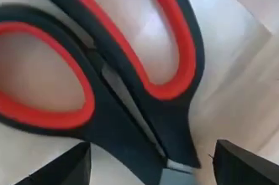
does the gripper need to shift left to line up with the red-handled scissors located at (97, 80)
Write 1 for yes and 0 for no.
1

